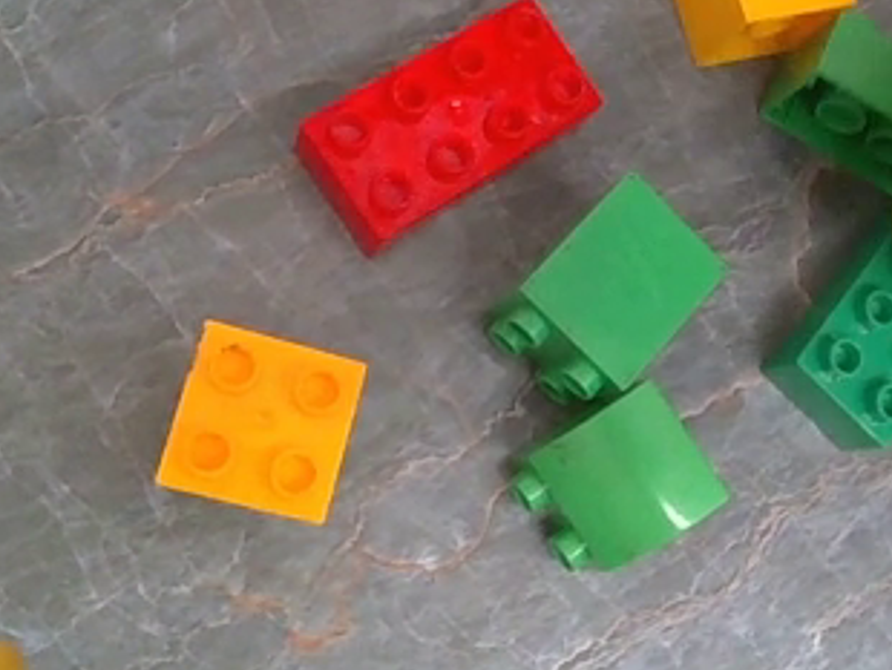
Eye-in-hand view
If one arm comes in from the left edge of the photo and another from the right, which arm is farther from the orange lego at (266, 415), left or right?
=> Right
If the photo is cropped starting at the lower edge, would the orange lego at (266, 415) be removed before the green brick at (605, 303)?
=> Yes
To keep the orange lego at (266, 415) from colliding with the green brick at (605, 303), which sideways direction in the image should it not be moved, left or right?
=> Right
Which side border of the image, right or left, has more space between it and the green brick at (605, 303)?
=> Left
